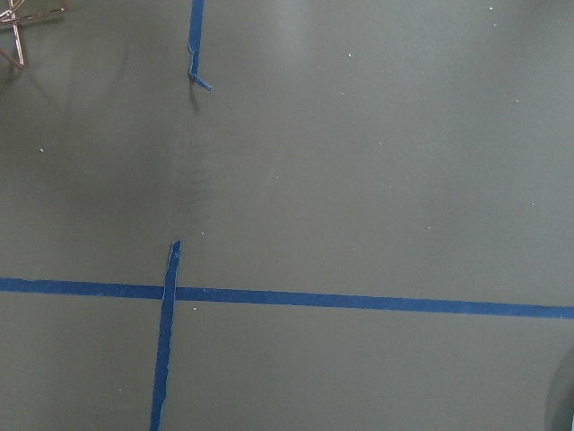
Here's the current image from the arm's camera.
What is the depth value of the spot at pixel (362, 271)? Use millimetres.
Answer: 333 millimetres
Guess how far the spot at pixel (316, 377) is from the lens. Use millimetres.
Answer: 315 millimetres
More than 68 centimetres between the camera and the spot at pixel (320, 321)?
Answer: no
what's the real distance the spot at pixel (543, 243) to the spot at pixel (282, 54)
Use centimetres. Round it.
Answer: 27 centimetres
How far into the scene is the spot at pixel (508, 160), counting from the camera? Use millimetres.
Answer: 364 millimetres
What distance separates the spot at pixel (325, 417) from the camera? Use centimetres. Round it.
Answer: 31 centimetres
